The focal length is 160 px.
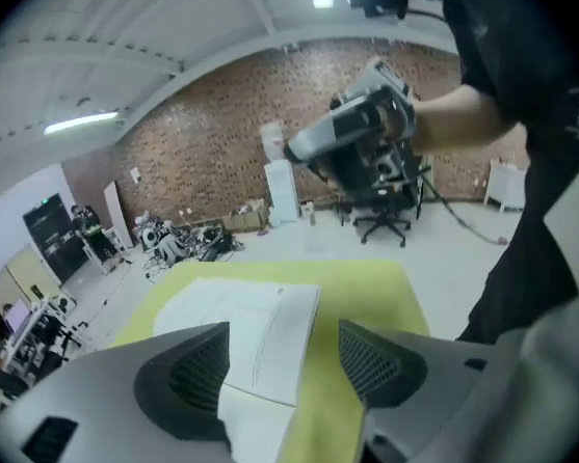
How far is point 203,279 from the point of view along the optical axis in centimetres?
32.9

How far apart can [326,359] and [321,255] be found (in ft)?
4.648

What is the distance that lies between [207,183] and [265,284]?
2.817 meters

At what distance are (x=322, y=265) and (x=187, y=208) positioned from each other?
3367mm

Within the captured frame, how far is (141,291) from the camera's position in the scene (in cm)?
148.5

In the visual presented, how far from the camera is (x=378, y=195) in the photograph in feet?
4.323

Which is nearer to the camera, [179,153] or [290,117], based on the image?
[290,117]

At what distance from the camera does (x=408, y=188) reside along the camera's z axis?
1256 mm

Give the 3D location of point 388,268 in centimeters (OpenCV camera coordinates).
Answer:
(19.3, 6.9, 27.3)

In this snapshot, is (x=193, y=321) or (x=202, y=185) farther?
(x=202, y=185)

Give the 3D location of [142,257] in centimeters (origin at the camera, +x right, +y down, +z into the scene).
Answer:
(-277.8, 45.2, 230.0)

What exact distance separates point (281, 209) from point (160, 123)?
106.52 inches

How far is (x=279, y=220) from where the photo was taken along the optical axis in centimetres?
233.8

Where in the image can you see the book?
(260, 319)

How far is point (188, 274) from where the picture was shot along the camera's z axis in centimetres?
36.4

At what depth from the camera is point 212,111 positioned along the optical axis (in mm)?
1929

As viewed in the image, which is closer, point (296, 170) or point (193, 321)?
point (193, 321)

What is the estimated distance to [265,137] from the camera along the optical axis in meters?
1.864
